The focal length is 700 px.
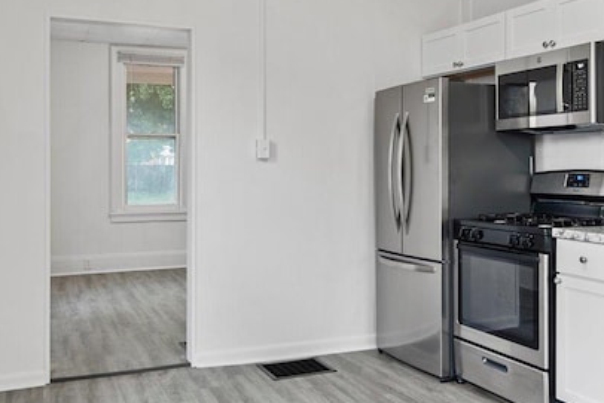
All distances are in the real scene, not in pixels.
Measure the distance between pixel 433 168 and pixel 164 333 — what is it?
96.8 inches

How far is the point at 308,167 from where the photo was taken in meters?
4.69

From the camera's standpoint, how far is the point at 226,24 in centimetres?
445

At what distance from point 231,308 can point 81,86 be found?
4342 mm

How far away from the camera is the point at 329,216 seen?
15.6ft

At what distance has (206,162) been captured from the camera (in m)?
4.43

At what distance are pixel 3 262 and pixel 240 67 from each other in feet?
5.86

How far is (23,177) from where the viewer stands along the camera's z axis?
4.07 meters

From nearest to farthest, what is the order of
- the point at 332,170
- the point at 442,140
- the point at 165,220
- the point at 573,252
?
the point at 573,252 → the point at 442,140 → the point at 332,170 → the point at 165,220

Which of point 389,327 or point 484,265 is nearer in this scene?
point 484,265

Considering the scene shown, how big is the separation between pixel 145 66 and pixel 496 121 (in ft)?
17.0

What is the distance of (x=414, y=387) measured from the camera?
13.0 feet

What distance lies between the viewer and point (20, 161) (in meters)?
4.06

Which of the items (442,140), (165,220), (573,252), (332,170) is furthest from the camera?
(165,220)

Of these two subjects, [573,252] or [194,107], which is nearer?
[573,252]

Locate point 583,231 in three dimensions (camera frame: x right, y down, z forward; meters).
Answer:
(1.30, 0.14, 3.17)

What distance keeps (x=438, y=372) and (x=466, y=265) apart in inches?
25.8

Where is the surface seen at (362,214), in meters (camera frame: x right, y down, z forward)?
(0.42, 0.09, 4.82)

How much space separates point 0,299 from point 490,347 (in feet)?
8.84

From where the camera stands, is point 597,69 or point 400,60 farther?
point 400,60

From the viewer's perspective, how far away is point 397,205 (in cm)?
439

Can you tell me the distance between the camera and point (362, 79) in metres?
4.80

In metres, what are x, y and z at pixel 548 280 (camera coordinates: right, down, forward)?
(1.19, 0.38, 3.33)
